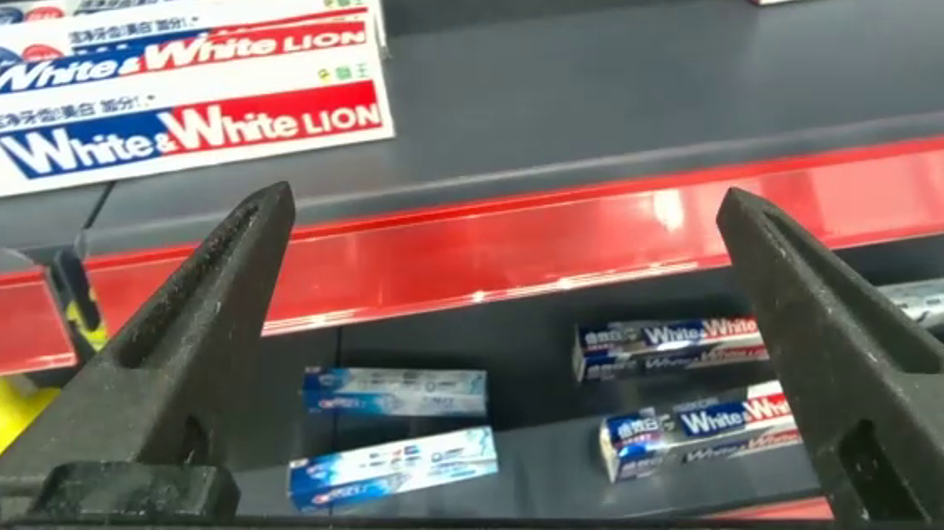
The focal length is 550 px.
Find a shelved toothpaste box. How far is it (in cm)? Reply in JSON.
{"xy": [203, 101], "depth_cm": 21.2}
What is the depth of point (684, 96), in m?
0.243
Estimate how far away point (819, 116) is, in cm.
22.6
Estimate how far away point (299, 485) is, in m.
0.535
